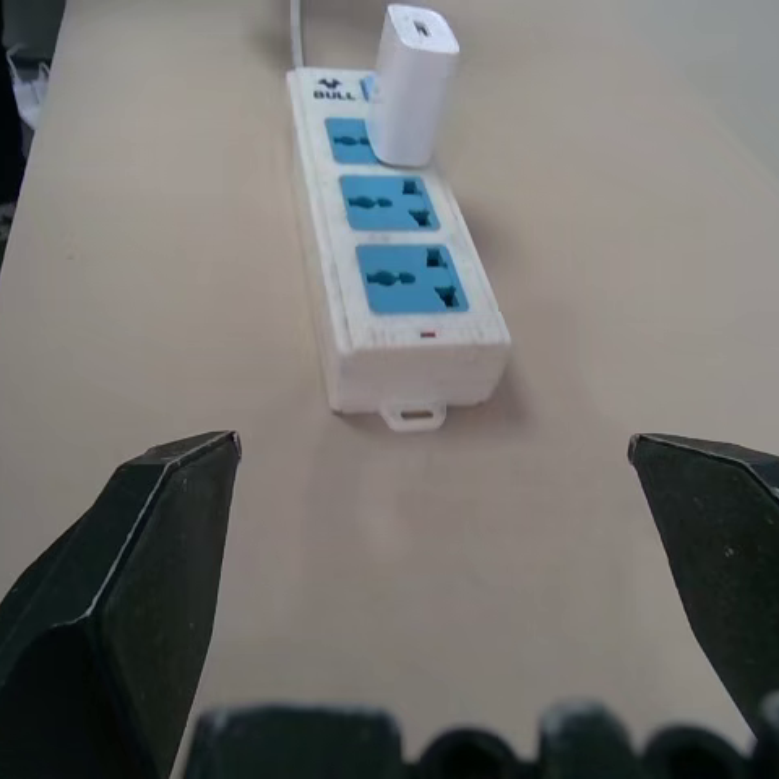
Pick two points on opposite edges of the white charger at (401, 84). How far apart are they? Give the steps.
Physical size ≈ 2.6 cm
Endpoints: (376, 80), (444, 93)
Size in the image = √((444 − 376)² + (93 − 80)²) = 69 px
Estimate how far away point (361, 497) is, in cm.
19.6
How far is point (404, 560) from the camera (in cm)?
18.3
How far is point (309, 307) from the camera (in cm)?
24.2
